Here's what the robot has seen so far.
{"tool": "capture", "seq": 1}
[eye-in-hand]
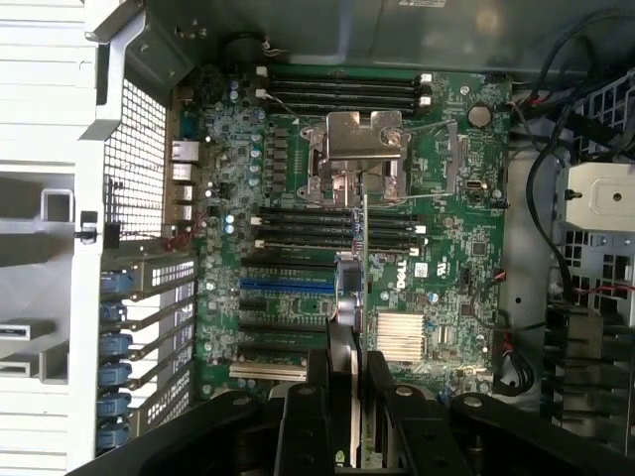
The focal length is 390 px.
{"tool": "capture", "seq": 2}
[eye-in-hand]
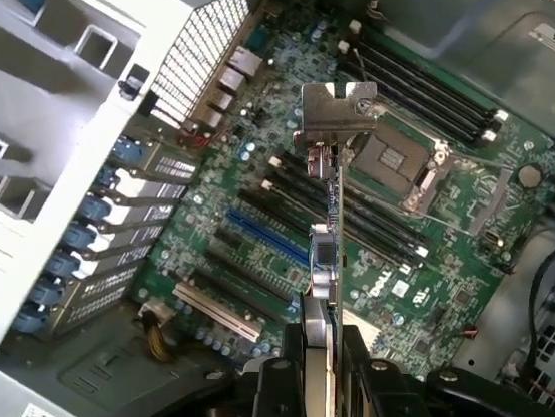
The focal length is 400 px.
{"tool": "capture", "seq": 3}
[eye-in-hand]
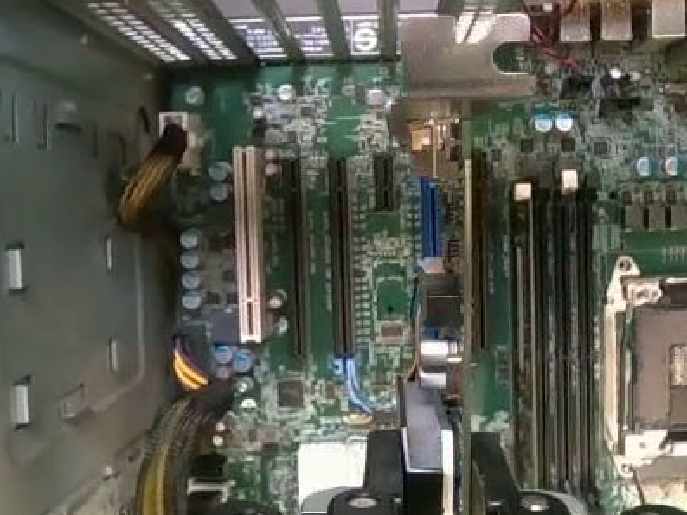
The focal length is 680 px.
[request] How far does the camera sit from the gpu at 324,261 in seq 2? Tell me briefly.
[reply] Around 5.7 inches.
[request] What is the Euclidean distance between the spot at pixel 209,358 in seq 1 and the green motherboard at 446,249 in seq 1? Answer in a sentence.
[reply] It's about 9.7 inches.
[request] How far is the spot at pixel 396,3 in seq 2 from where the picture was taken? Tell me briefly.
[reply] 12.0 inches or so.
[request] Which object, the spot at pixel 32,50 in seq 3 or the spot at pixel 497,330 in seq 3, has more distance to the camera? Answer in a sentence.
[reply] The more distant is the spot at pixel 497,330 in seq 3.
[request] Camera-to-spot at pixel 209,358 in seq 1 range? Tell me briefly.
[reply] 14.7 inches.
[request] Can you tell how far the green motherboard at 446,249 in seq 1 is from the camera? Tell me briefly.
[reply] 14.2 inches.
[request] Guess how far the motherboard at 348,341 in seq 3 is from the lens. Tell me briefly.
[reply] Roughly 11.9 inches.
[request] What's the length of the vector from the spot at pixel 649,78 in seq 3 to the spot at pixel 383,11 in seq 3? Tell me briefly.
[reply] 5.5 inches
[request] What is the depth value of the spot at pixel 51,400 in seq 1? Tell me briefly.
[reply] Looks like 15.5 inches.
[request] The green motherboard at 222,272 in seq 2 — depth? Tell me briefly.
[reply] 14.1 inches, roughly.
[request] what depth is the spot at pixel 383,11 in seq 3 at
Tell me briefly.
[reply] Estimated at 9.2 inches.
